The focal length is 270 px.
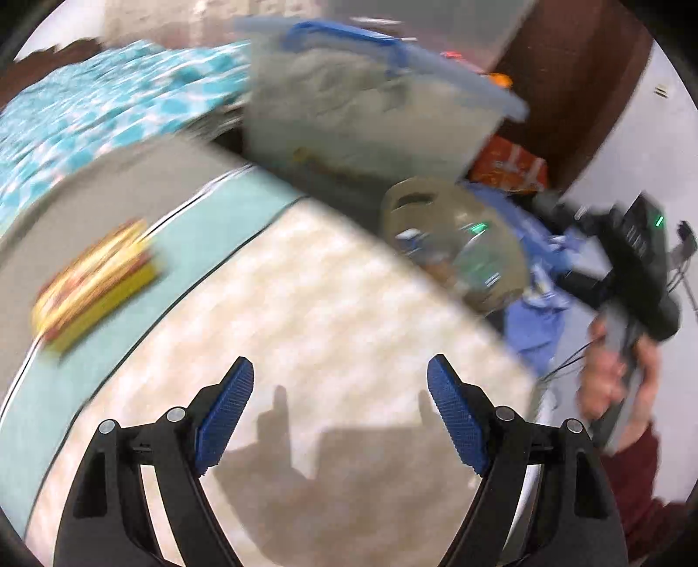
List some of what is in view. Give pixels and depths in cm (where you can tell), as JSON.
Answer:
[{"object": "yellow-and-red box", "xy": [96, 284]}, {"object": "round beige trash bin", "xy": [410, 199], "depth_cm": 37.1}, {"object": "patterned bedspread", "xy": [138, 94]}]

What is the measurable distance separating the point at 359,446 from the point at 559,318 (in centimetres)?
71.3

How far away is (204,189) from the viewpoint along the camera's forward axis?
231 mm

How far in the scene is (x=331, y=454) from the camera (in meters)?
0.136

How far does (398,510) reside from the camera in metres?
0.122

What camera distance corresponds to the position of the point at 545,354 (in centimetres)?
52.7

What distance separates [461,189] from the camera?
0.366 metres

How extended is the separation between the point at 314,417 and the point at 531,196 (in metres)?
0.921

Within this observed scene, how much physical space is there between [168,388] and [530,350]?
68.5cm

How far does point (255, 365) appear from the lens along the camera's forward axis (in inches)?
6.12

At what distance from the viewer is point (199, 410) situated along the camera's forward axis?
0.233 ft

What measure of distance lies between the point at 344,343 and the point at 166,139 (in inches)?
14.67

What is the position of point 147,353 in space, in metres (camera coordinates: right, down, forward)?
(-0.127, 0.039, 0.139)

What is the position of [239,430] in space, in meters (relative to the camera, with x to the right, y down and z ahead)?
(-0.059, 0.079, 0.132)

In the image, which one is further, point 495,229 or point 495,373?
point 495,229

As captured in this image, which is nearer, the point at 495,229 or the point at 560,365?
the point at 495,229

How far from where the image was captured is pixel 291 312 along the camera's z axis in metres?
0.181
